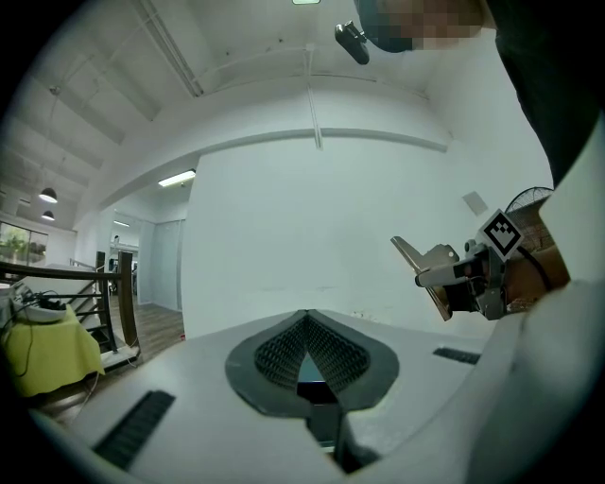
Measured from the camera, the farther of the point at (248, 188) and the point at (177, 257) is the point at (177, 257).
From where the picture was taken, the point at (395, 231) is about 819 millimetres away.
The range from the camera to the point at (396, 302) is 741 millimetres.
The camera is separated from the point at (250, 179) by 938 millimetres.
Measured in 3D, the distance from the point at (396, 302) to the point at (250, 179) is 1260 millimetres.
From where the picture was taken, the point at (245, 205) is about 904 millimetres away.
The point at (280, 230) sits 860 millimetres from the camera.
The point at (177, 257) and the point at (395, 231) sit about 4499 millimetres from each other.
